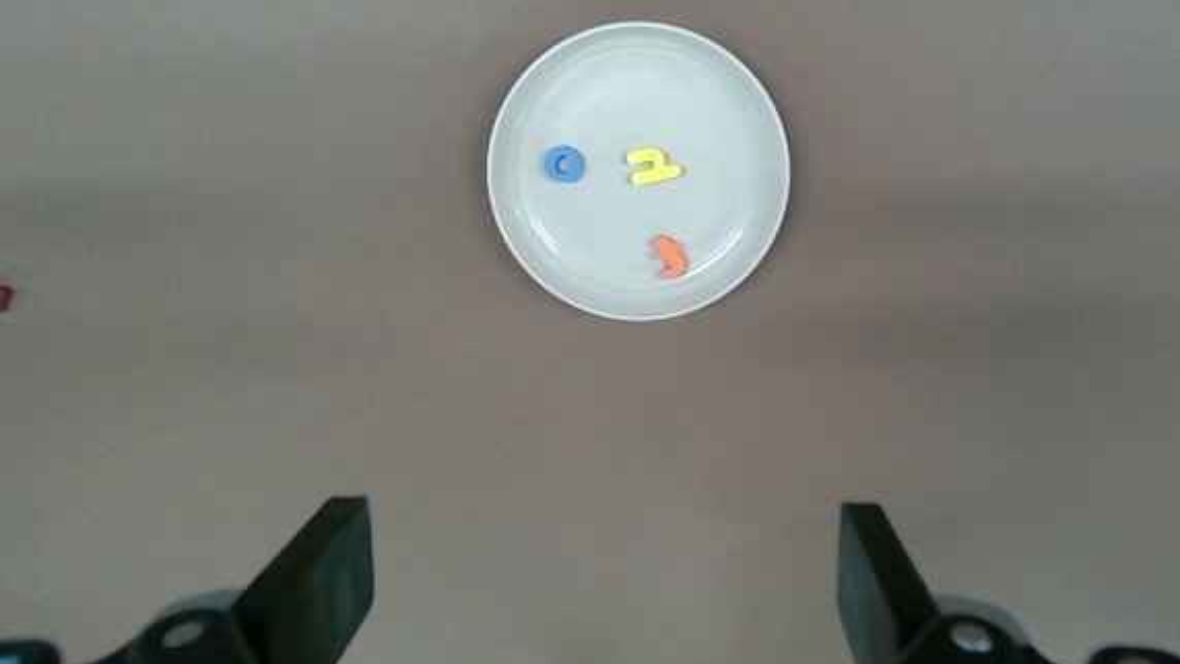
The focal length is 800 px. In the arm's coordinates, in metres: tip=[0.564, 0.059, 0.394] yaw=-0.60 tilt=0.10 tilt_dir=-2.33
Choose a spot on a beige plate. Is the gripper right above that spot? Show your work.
Beige plate: at (619, 93)
Going straight down, the gripper lands at: (652, 196)
Offset right in the image ≈ -0.021 m
Offset up in the image ≈ 0.069 m
Image right, in the arm's axes = (cos(yaw), sin(yaw)) = (cos(-0.60), sin(-0.60)) = (0.825, -0.565)
Image up, in the arm's axes = (-sin(yaw), cos(yaw)) = (0.565, 0.825)
Move = offset right × image right + offset up × image up = -0.021 × (0.825, -0.565) + 0.069 × (0.565, 0.825) = (0.022, 0.069) m
Target = tip + move = (0.564, 0.059) + (0.022, 0.069) = (0.586, 0.128) m
Length of the move = √(0.022² + 0.069²) = 0.072 m
Lined up (within 0.02 m)? 0.072 ≥ 0.02, so no
